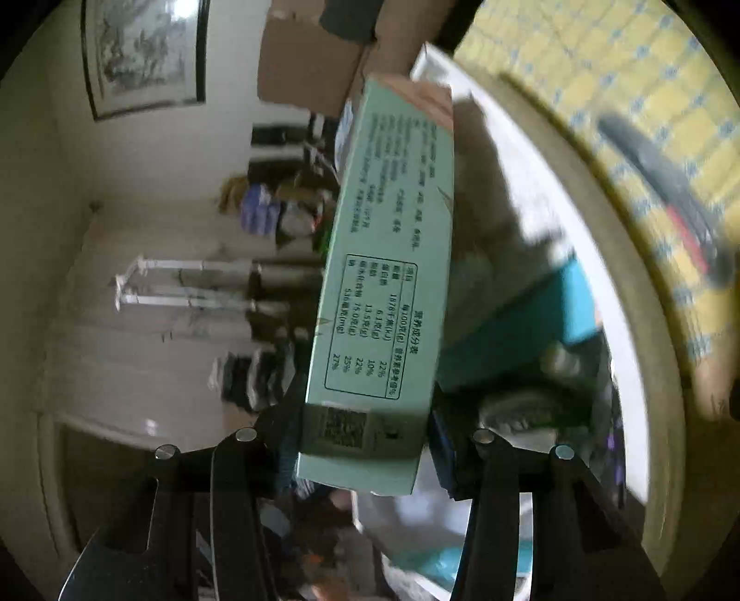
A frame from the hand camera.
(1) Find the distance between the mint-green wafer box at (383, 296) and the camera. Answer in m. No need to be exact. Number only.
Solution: 0.10
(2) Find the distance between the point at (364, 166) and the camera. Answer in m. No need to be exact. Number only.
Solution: 0.11
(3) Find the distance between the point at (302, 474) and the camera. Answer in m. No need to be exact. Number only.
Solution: 0.09
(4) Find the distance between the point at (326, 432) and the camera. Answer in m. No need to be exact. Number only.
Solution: 0.09
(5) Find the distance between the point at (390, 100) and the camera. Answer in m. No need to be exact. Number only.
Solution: 0.12
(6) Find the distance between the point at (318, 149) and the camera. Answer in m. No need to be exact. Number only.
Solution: 1.21
